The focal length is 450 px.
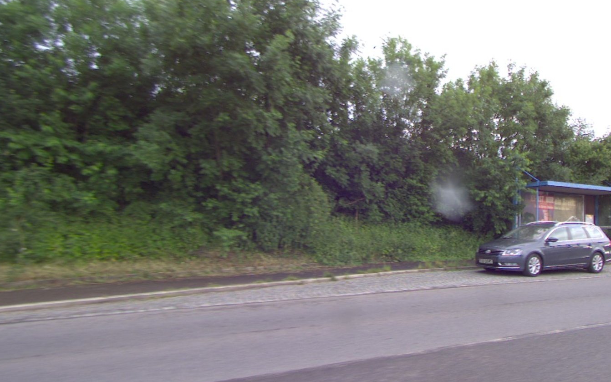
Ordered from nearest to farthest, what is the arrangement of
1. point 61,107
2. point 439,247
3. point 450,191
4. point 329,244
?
point 61,107, point 329,244, point 439,247, point 450,191

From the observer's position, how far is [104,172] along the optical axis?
1160 cm

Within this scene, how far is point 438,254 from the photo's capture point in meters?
13.2

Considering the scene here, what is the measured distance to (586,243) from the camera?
12349 millimetres

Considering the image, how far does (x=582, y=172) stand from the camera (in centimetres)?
1798

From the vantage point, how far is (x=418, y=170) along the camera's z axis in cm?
1680

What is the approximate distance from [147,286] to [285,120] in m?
6.21

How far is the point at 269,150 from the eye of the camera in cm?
1310

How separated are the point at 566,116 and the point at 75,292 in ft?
67.5

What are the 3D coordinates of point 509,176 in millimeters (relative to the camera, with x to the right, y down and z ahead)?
(7643, -543, 16134)

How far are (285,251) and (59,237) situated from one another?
570cm

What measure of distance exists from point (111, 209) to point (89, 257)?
5.48 feet

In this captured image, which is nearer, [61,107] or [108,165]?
[108,165]

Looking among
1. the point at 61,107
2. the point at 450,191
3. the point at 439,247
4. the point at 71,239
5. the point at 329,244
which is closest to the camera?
the point at 71,239

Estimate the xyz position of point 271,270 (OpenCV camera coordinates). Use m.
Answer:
(-0.84, 1.91, 11.29)

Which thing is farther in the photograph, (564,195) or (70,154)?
(564,195)

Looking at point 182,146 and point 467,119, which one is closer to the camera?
point 182,146

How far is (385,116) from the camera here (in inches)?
626

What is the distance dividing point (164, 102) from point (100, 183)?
2.67 metres

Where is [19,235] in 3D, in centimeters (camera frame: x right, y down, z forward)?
(-587, 91, 1001)

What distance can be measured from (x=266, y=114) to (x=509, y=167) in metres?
9.89

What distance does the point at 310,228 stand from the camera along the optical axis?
1458 cm

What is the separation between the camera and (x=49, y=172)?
1143 cm
